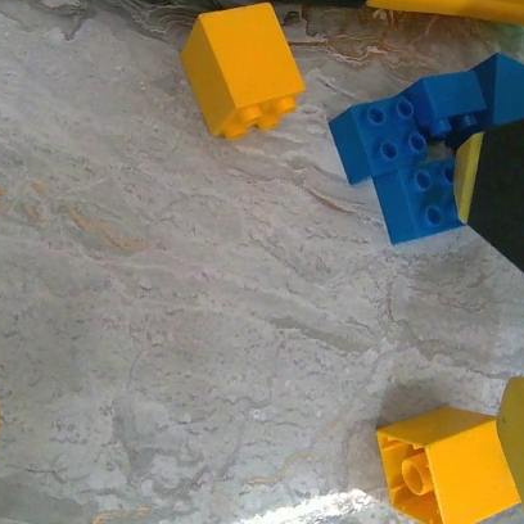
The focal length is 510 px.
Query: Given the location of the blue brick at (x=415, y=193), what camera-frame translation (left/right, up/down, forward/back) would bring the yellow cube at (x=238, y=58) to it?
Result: right: 7.6 centimetres; down: 4.9 centimetres; forward: 2.9 centimetres
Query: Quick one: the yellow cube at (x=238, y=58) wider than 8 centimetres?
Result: nope
